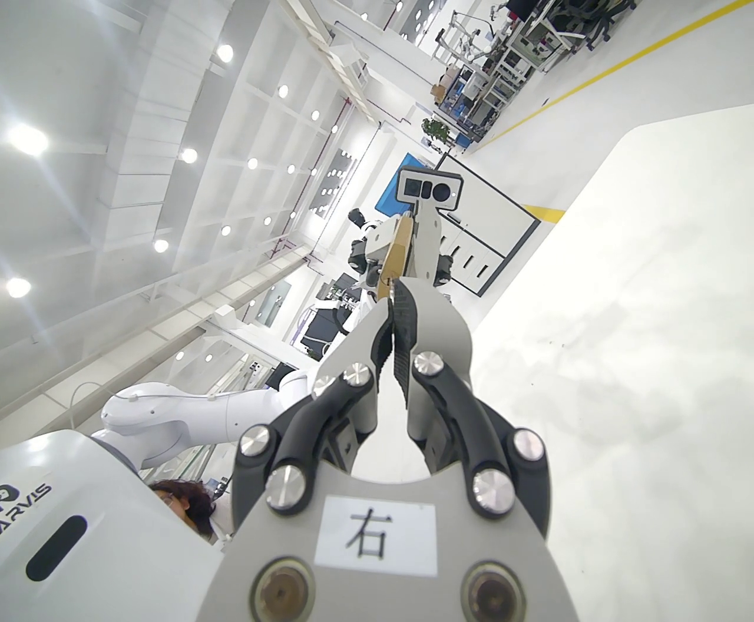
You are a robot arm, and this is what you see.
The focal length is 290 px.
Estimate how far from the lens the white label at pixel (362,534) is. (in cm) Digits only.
5.0
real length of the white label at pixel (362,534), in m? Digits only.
0.022
